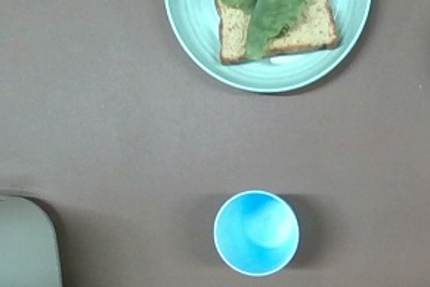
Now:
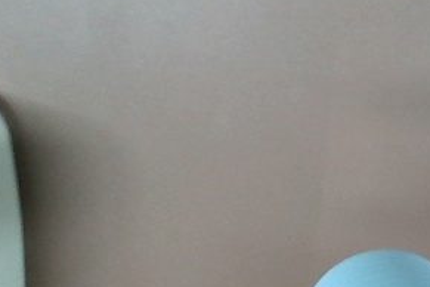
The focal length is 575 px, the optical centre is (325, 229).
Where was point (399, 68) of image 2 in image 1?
[378, 153]
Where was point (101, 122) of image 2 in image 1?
[130, 219]
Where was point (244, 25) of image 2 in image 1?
[244, 130]
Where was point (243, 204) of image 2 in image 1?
[252, 283]
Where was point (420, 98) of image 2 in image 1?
[399, 177]
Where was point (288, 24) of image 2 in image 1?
[280, 126]
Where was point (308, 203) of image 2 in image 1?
[309, 277]
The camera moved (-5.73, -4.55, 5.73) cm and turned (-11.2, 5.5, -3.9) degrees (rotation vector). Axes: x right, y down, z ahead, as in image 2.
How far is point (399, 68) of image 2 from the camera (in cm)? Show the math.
In image 1: (378, 153)
Lens distortion: small
With the camera's turn undone = (378, 153) rotated by (11.2, -5.5, 3.9) degrees = (333, 37)
Parallax in x = 333 − 399 = -66 px
Pixels from centre = 333 − 325 = 8 px
Depth = (focal length × move right − pixels from centre × move ahead) ÷ parallax = (575 × (-5.73) − 8 × 5.73) ÷ (-66) = (-3294.75 − 45.84) ÷ (-66) = -3340.59 ÷ (-66) = 50.6 cm
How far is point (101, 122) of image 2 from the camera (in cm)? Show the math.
In image 1: (130, 219)
Lens distortion: small
With the camera's turn undone = (130, 219) rotated by (11.2, -5.5, 3.9) degrees = (65, 86)
Parallax in x = 65 − 101 = -36 px
Pixels from centre = 65 − 325 = -260 px
Depth = (focal length × move right − pixels from centre × move ahead) ÷ parallax = (575 × (-5.73) − (-260) × 5.73) ÷ (-36) = (-3294.75 − (-1489.8)) ÷ (-36) = -1804.95 ÷ (-36) = 50.1 cm
